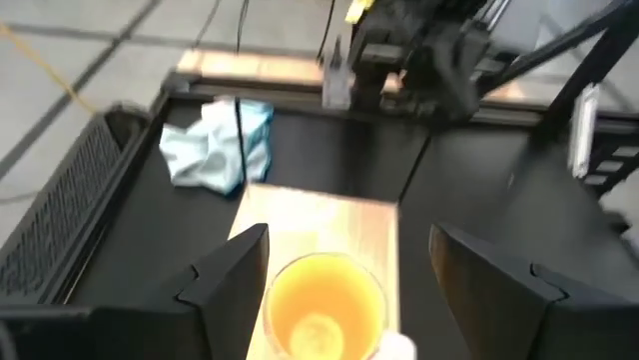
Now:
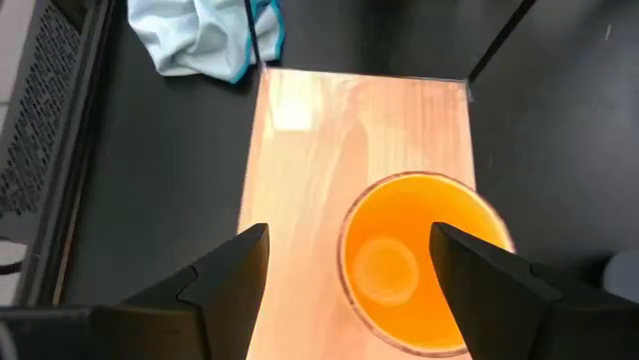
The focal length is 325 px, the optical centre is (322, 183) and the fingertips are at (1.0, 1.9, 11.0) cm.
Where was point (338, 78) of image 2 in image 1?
[303, 194]
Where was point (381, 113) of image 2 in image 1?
[330, 220]
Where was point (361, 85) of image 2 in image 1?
[319, 200]
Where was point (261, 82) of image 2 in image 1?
[244, 194]
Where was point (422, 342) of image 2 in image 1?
out of view
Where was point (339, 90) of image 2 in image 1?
[302, 202]
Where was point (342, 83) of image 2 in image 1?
[306, 198]
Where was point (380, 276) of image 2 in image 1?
[312, 345]
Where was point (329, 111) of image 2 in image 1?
[292, 216]
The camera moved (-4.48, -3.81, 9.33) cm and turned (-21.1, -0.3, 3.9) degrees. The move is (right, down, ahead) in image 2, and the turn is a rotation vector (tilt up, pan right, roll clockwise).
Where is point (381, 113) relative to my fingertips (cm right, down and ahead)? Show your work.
In image 1: (330, 220)
Lens distortion: small
With the camera's turn undone = (330, 220) rotated by (21.1, 0.3, -3.9) degrees = (330, 98)
Parallax in x = 330 − 381 = -51 px
Pixels from centre = 330 − 322 = 8 px
Depth = (focal length × move right − pixels from centre × move ahead) / parallax = (325 × (-4.48) − 8 × 9.33) / (-51) = (-1456 − 74.64) / (-51) = -1530.64 / (-51) = 30.0 cm
Right of the camera = (x − centre x) × depth / focal length = (381 − 322) × 30.0 / 325 = 5.4 cm
Down from the camera = (y − centre y) × depth / focal length = (113 − 183) × 30.0 / 325 = -6.5 cm
Offset = (right, down, depth) − fingertips = (5.4, -6.5, 30.0) − (1.0, 1.9, 11.0) = (4.4, -8.4, 19.0) cm
Between the fingers? no
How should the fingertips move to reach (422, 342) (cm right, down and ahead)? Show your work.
In image 1: out of view, so can't triangulate
Estimated depth ≈ 16.0 cm
Right of the camera = (x − centre x) × depth / focal length = (422 − 322) × 16.0 / 325 = 4.9 cm
Down from the camera = (y − centre y) × depth / focal length = (342 − 183) × 16.0 / 325 = 7.8 cm
Offset = (right, down, depth) − fingertips = (4.9, 7.8, 16.0) − (1.0, 1.9, 11.0) = (3.9, 5.9, 5.0) cm
Between the fingers? no
